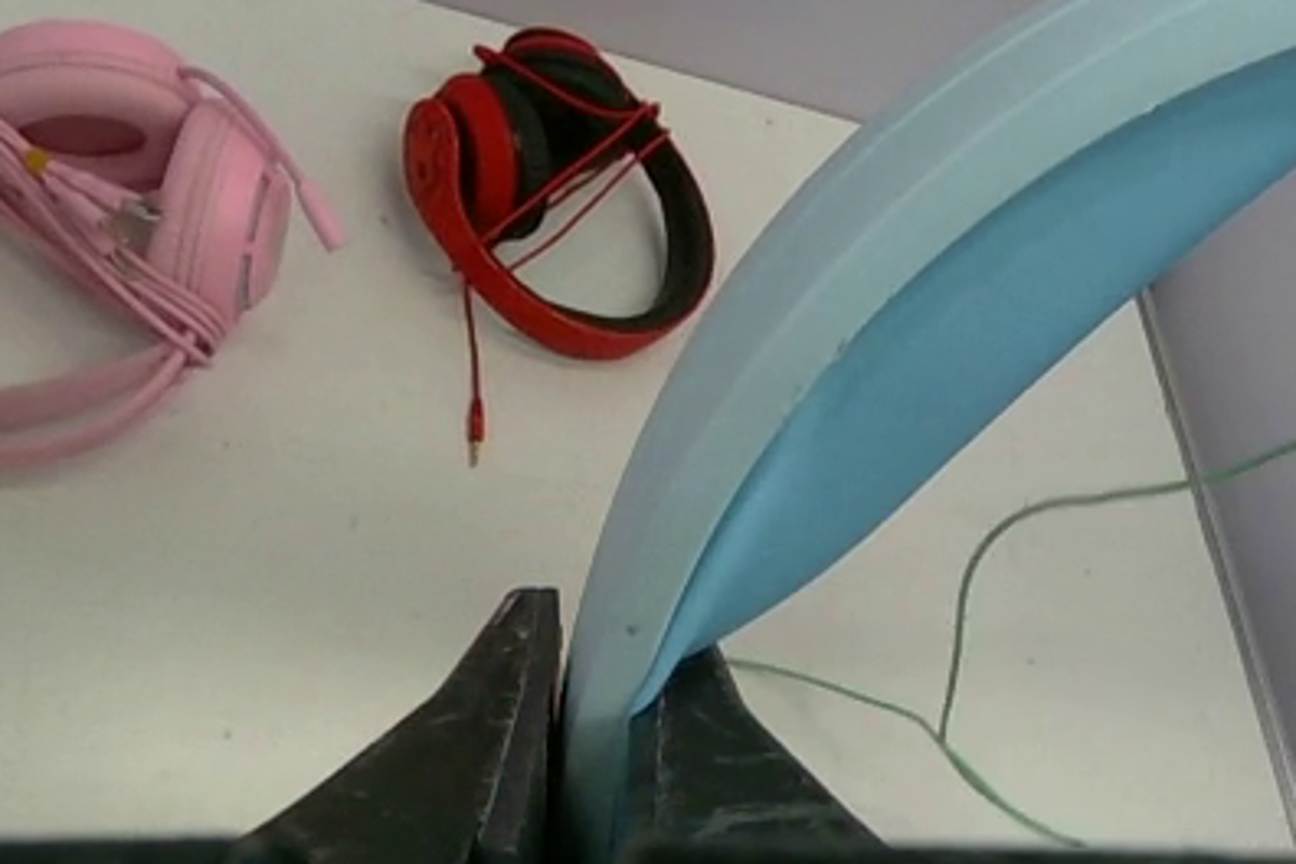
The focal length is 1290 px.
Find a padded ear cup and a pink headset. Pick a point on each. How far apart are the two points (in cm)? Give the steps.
Padded ear cup: at (99, 93), depth ≈ 54.5 cm
Pink headset: at (112, 155), depth ≈ 56.4 cm
Gap across the image ≈ 2.2 cm
Depth gap = 56.4 - 54.5 = 1.9 cm
Distance = √(gap across the image² + depth gap²) = √(2.2² + 1.9²) = 2.9 cm
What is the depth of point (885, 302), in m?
0.101
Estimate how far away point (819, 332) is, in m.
0.100
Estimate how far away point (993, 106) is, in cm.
10.0
